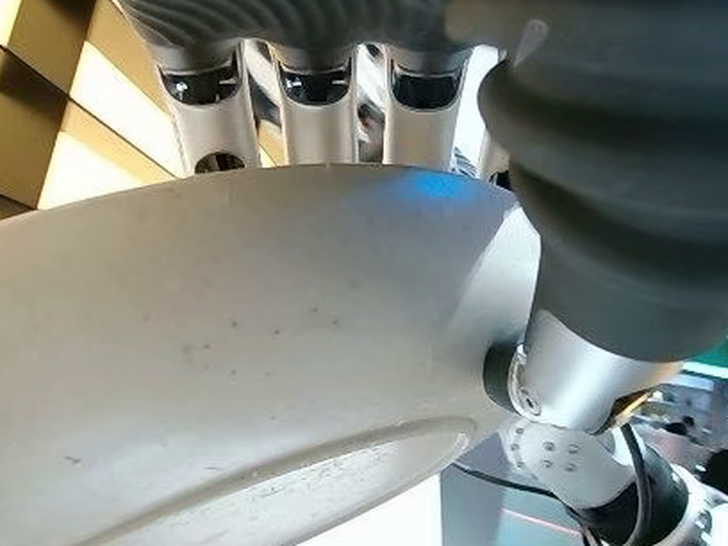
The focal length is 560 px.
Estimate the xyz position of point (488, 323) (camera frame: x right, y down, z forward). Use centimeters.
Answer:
(2.3, 1.0, 10.5)

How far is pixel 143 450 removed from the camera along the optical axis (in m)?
0.080

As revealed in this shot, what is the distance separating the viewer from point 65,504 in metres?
0.079

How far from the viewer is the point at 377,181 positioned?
0.094 m

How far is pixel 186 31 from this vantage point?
0.302 ft

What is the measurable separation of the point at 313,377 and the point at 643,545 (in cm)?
37.6

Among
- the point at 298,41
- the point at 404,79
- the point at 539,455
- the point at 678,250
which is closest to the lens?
the point at 678,250

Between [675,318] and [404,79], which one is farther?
[404,79]

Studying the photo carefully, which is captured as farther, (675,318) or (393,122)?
(393,122)

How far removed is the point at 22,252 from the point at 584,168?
0.237 feet

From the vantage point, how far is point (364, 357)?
9.4cm

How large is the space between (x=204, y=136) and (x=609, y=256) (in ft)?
0.298

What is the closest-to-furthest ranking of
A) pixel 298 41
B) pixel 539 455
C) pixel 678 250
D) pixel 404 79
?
pixel 678 250 → pixel 298 41 → pixel 404 79 → pixel 539 455

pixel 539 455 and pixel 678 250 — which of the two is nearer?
pixel 678 250

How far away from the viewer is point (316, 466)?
14.4 centimetres

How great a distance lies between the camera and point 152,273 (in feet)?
0.260

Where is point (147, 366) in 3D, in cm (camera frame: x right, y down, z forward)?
(-3.1, 1.4, 7.9)

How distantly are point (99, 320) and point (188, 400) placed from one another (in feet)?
0.056

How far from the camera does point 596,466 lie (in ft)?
1.143

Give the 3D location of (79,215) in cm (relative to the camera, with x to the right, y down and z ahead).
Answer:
(-4.0, -0.8, 7.8)

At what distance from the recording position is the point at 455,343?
103 mm

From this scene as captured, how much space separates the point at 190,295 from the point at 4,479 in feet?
0.123
